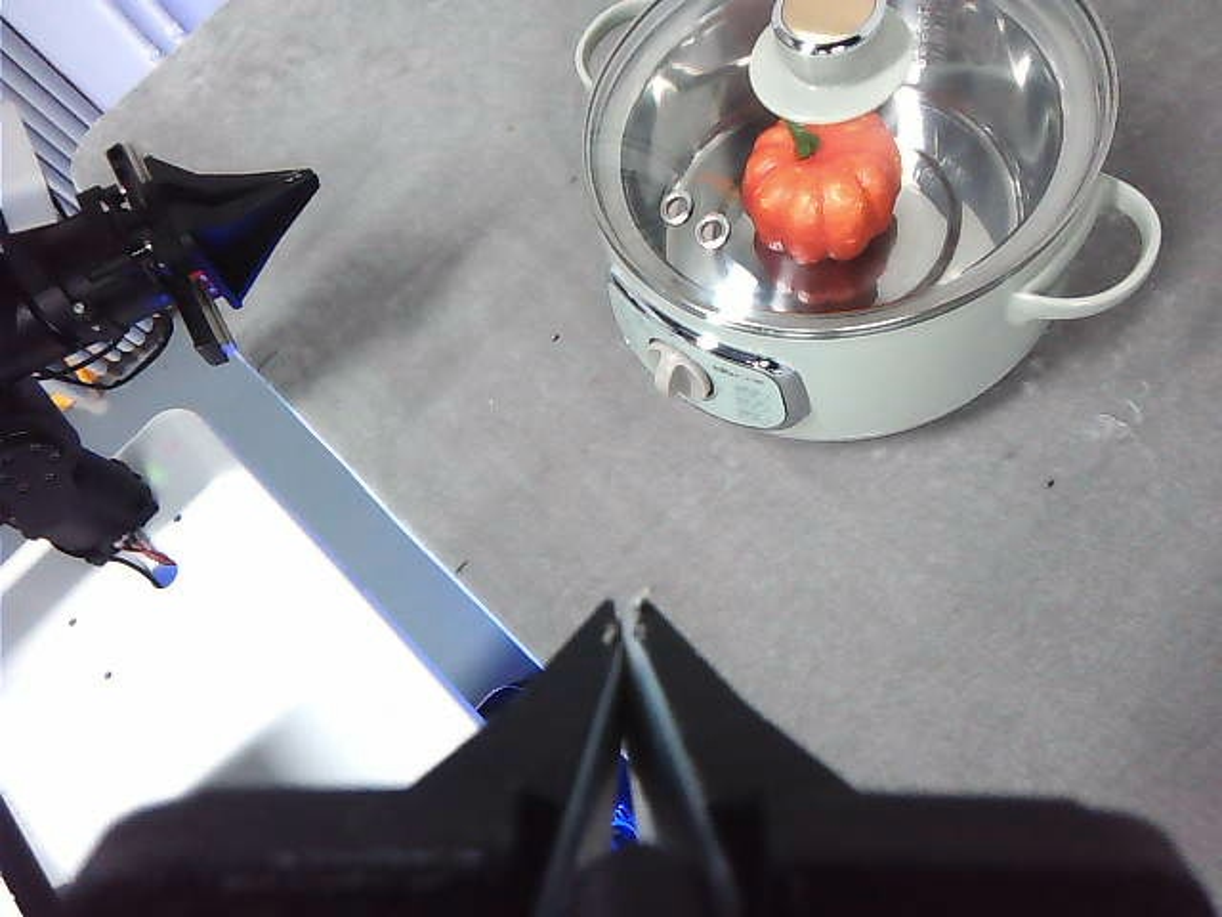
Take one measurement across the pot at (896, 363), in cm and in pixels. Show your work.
True span ≈ 24.4 cm
Opposite edges: (598, 221), (1159, 221)
Span in the image = 1159 − 598 = 561 px
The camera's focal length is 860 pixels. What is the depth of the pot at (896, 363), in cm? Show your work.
Distance = focal length × true span / span in the image = 860 × 24.4 / 561 = 37.4 cm
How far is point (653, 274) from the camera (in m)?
0.399
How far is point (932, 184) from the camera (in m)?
0.494
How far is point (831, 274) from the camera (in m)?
0.474
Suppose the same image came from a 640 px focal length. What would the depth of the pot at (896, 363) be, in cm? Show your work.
Distance = focal length × true span / span in the image = 640 × 24.4 / 561 = 27.8 cm
